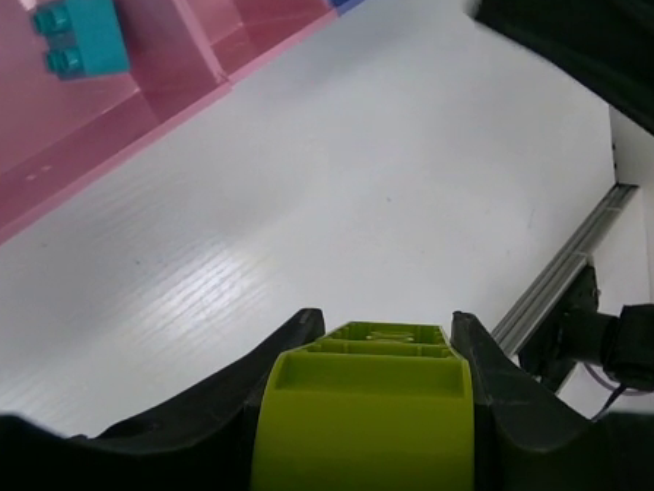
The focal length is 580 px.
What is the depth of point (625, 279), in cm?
84.3
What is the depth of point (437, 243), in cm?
49.5
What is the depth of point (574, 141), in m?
0.675
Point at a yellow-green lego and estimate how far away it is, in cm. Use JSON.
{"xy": [365, 428], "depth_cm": 8.2}
